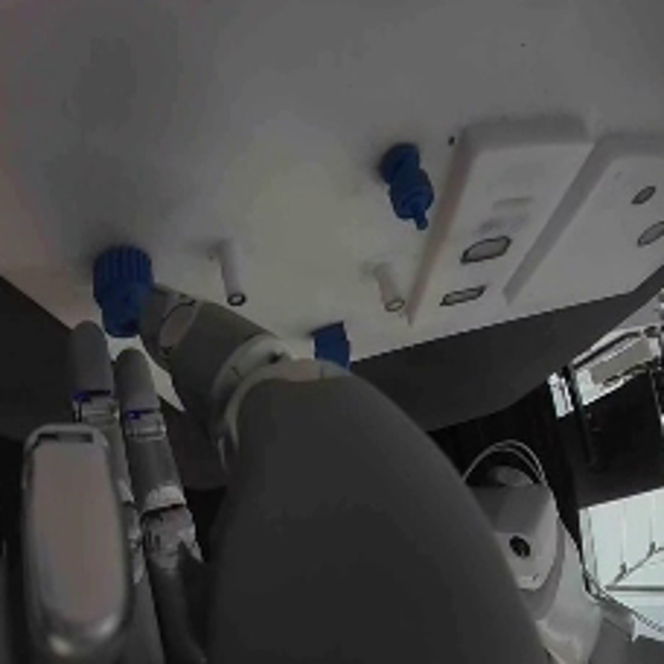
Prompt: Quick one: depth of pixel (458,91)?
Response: ~111 mm

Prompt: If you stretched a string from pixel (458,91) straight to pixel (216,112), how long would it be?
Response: ~69 mm

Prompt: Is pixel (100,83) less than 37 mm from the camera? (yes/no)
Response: no

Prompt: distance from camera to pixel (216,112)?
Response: ~94 mm

